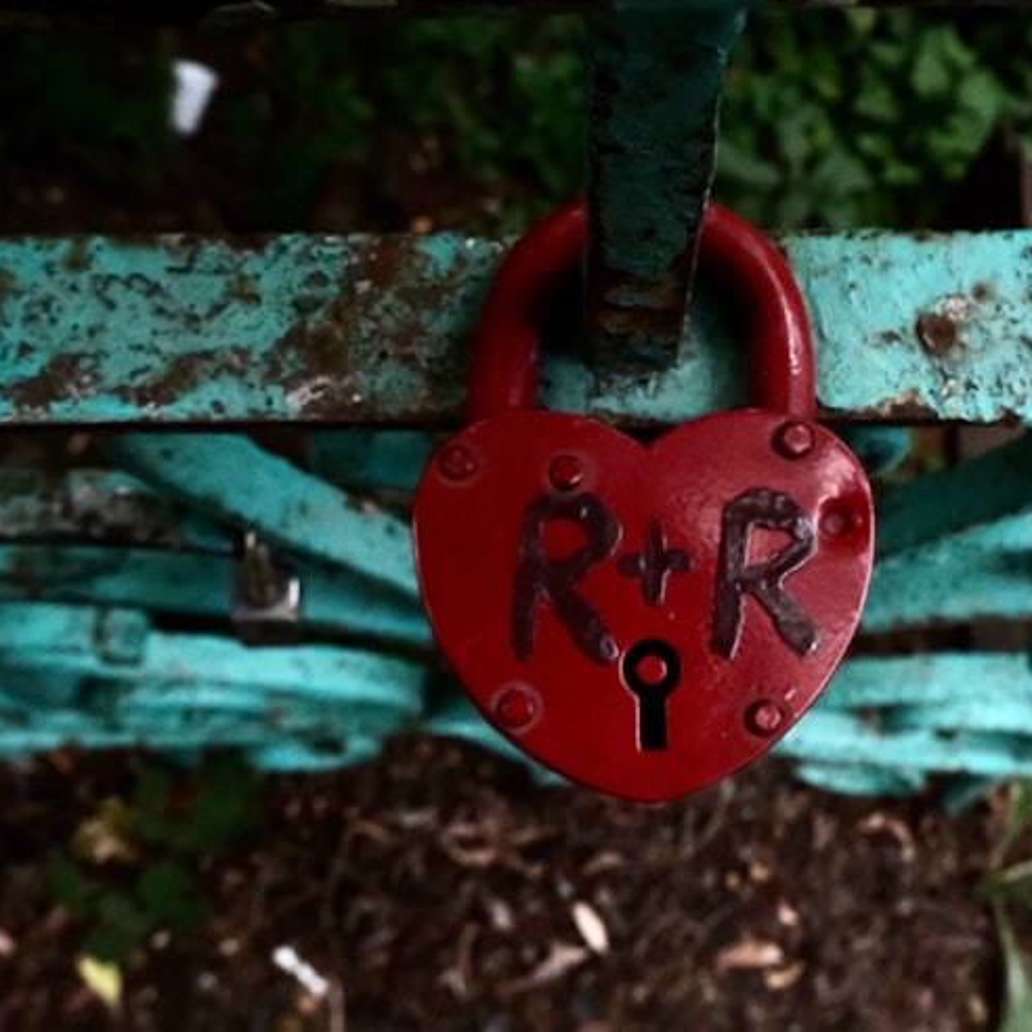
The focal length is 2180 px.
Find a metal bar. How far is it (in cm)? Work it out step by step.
Location: (649, 170)
Endpoints: (624, 376), (670, 3)
Size in pixels = √((670 − 624)² + (376 − 3)²) = 376 px
True size ≈ 5.1 cm
Depth = focal length × true size ÷ size in pixels = 2180 × 5.1 ÷ 376 = 29.6 cm
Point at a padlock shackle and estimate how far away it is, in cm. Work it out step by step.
Location: (714, 252)
Endpoints: (483, 315), (806, 311)
Size in pixels = √((806 − 483)² + (315 − 311)²) = 323 px
True size ≈ 5.4 cm
Depth = focal length × true size ÷ size in pixels = 2180 × 5.4 ÷ 323 = 36.4 cm
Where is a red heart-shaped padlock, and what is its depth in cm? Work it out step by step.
Location: (645, 546)
Endpoints: (577, 206), (645, 798)
Size in pixels = √((645 − 577)² + (798 − 206)²) = 596 px
True size ≈ 9.5 cm
Depth = focal length × true size ÷ size in pixels = 2180 × 9.5 ÷ 596 = 34.7 cm
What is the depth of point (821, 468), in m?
0.352
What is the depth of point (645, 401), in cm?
38.0
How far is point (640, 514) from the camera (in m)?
0.348
